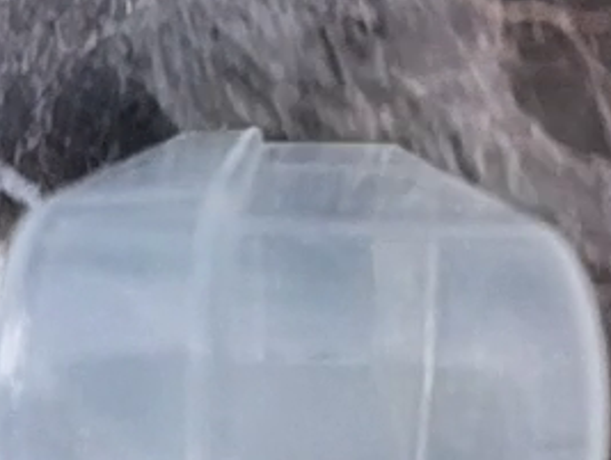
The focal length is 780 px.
Q1. Is the spot at column 399, row 177 nearer to the point the photo was taken from than the spot at column 3, row 250?
A1. Yes.

Q2. Check whether the distance from the camera to the spot at column 580, row 284 is below 2.9 cm.
A2. No.

Q3. How far back from the lens is the spot at column 110, row 120? Reply in plain English.
A3. I'd estimate 11.1 cm.

Q4. Work out how far the spot at column 566, row 287 is from the camera's viewpoint. Reply in plain English.
A4. I'd estimate 7.2 cm.

Q5. Judging from the image, how far is the spot at column 580, row 284 from the spot at column 3, row 250? Reply in plain English.
A5. About 10.4 cm apart.

Q6. which of the spot at column 410, row 92 and the spot at column 28, row 161 does the camera see from farther away
Reply in plain English.
A6. The spot at column 28, row 161, I'd say.

Q7. In the actual world, the spot at column 410, row 92 is how far from the spot at column 28, row 161? Reply in plain English.
A7. About 7.3 cm.

